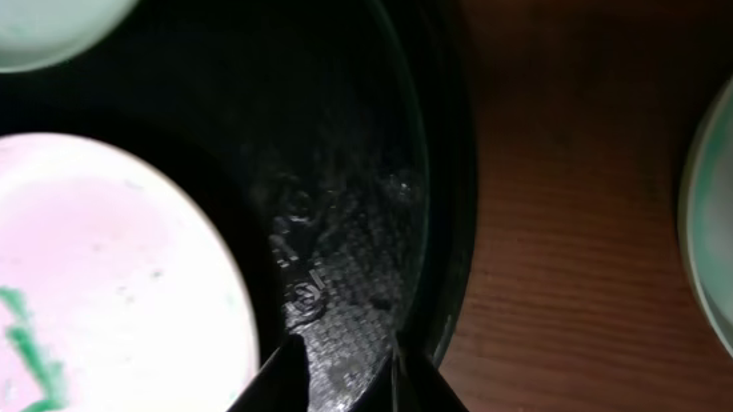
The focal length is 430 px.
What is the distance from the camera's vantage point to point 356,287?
7.41 inches

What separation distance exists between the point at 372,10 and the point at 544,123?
84 millimetres

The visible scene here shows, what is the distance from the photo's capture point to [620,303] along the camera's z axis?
0.185m

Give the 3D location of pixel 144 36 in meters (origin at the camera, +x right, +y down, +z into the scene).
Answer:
(-0.097, -0.074, 0.184)

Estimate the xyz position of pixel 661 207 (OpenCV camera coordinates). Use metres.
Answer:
(0.119, 0.001, 0.180)

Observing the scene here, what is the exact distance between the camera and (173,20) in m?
0.183

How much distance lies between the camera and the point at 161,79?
0.609 ft

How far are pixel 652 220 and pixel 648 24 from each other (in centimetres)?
7.7

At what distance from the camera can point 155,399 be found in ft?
0.648

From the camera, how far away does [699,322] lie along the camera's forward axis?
183mm

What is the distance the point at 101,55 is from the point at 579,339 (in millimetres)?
242

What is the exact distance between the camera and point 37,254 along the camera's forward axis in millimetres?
195

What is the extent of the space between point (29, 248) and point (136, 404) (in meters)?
0.090

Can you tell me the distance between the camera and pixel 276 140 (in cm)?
18.5

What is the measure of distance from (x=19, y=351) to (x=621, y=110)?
29.5cm

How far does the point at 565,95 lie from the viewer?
0.179 meters

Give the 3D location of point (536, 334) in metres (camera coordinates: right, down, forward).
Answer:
(0.072, 0.055, 0.188)
